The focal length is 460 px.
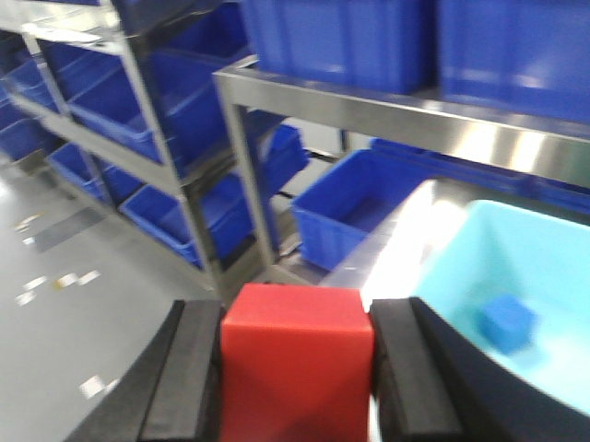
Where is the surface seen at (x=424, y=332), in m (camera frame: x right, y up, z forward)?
(0.026, -0.026, 0.093)

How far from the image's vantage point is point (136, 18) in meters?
0.961

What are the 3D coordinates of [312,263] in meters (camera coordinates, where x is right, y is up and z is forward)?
(0.043, -0.143, 1.119)

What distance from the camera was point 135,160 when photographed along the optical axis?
1.319 m

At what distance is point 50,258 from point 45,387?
70.8 cm

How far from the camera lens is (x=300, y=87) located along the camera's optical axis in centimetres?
72.3

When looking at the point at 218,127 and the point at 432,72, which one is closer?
the point at 432,72

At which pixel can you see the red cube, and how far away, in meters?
(297, 341), 0.096 meters

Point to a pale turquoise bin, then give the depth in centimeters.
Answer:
[544, 249], 40.3 centimeters

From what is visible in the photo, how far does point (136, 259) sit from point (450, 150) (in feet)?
5.165

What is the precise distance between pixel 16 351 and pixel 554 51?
1.737 meters

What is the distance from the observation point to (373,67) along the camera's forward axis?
2.136ft

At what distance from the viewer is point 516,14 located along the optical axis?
52.0cm

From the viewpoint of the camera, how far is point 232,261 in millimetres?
1488

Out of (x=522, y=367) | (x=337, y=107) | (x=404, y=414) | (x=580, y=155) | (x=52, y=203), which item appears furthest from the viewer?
(x=52, y=203)

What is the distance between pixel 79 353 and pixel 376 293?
1.346m

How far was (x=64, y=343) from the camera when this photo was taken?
1546mm

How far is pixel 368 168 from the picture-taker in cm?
121.3

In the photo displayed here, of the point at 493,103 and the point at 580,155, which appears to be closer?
the point at 580,155
